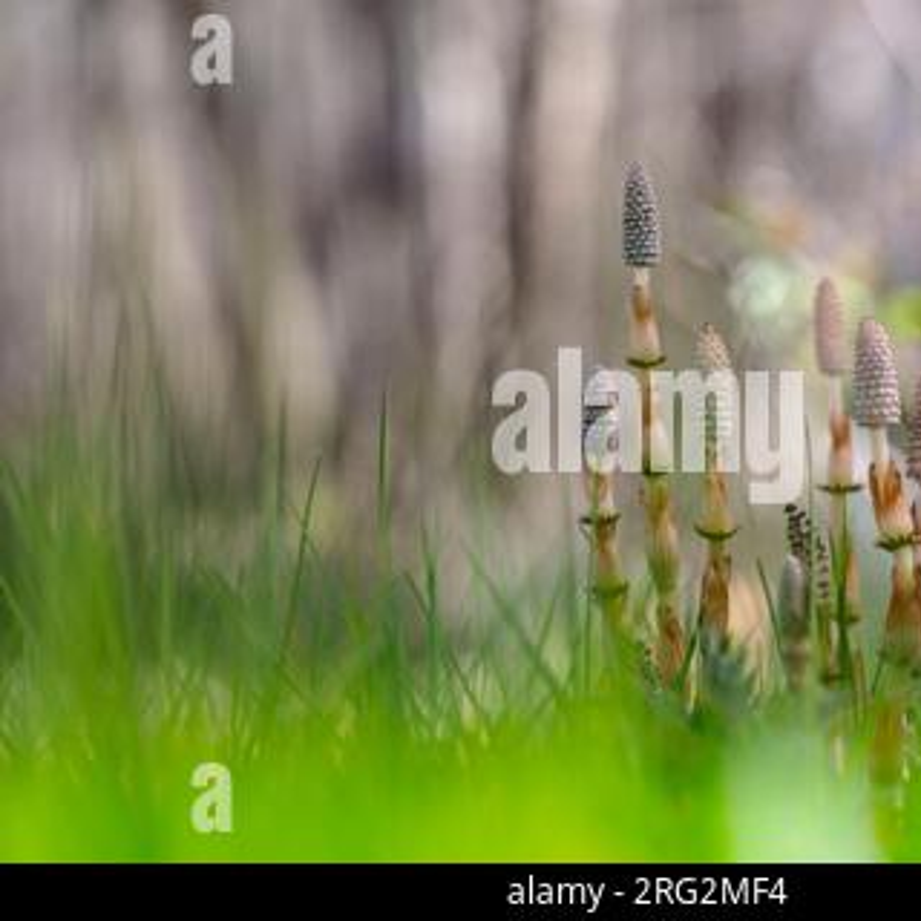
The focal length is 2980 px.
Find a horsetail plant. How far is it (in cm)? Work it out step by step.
Location: (651, 418)
Edges: (634, 165), (669, 683)
Apparent size = √((669 - 634)² + (683 - 165)²) = 519 px
Real size ≈ 13.0 cm
Depth = focal length × real size / apparent size = 2980 × 13.0 / 519 = 74.6 cm
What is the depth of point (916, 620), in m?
0.726
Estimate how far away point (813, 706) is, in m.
0.704
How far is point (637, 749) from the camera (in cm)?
69.6
